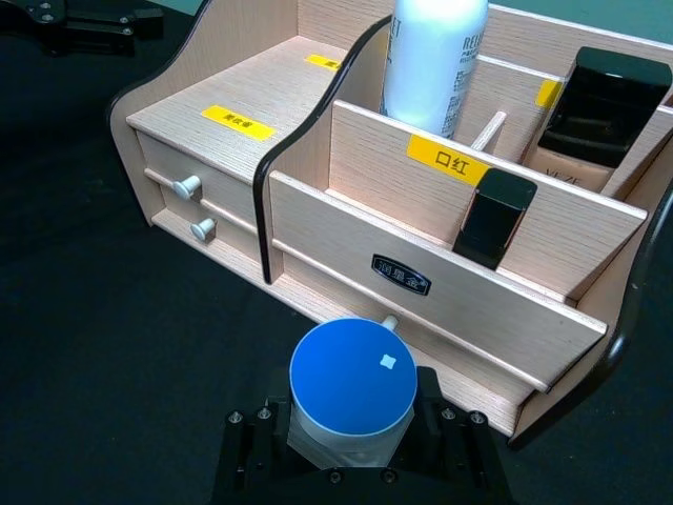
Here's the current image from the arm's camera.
Depth reading at the surface at (577, 225) in centimetres? Number only.

19.0

Depth reading at the surface at (246, 141) in centimetres? Number only.

23.6

Depth reading at the surface at (348, 251) in centimetres? Number only.

20.5

